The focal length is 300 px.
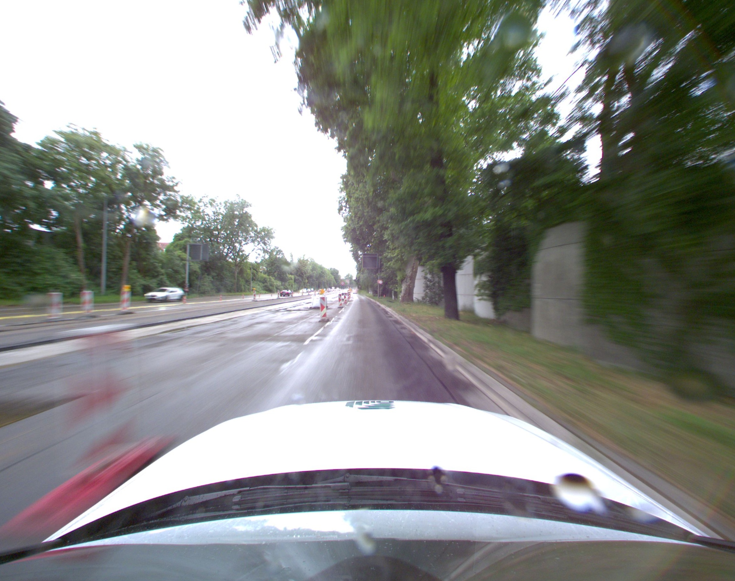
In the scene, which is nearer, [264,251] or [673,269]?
[673,269]

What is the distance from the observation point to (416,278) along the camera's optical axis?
31350 mm

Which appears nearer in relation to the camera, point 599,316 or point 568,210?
point 599,316

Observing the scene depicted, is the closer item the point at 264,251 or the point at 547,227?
the point at 547,227

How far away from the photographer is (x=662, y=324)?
20.7ft

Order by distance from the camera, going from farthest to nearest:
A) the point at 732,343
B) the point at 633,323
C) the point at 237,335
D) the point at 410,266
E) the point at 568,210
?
the point at 410,266 > the point at 237,335 > the point at 568,210 > the point at 633,323 > the point at 732,343

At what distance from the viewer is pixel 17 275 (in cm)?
2267

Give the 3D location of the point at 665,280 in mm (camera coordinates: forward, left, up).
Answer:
(6264, -6264, 216)

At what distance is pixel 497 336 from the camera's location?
28.0ft

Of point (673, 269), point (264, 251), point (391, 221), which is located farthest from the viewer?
point (264, 251)

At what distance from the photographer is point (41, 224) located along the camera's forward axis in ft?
85.1

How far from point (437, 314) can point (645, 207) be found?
1129 centimetres

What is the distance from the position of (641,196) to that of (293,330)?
1021 centimetres

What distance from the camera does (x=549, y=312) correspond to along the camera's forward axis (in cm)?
887

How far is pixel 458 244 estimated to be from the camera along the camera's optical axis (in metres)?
12.5

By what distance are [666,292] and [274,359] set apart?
850cm

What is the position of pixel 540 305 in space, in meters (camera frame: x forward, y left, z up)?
(9.38, -5.44, -0.48)

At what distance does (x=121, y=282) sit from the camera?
31299 mm

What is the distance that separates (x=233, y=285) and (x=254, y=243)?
909 centimetres

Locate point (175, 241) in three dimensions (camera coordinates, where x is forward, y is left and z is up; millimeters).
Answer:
(46320, 30430, 7669)

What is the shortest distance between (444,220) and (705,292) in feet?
25.7

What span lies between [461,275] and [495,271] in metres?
8.19

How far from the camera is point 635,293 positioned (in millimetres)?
6582
